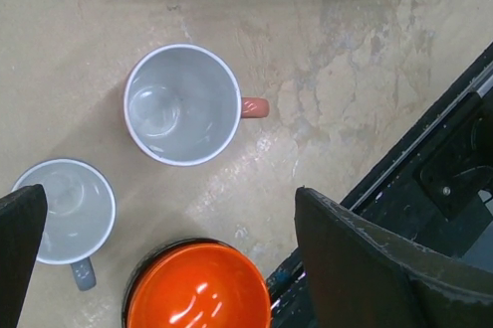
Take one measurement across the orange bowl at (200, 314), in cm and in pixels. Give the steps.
Real size ~ 10.8 cm
Edge pixels: (130, 301), (269, 301)
Size in the image = 269 - 130 = 139 px
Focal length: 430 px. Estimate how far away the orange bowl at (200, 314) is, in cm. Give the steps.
Distance = focal length * real size / size in the image = 430 * 10.8 / 139 = 33.4 cm
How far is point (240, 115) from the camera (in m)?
0.296
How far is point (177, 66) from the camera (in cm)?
32.4
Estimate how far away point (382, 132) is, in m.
0.454
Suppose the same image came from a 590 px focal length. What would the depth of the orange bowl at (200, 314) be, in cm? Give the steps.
Distance = focal length * real size / size in the image = 590 * 10.8 / 139 = 45.8 cm
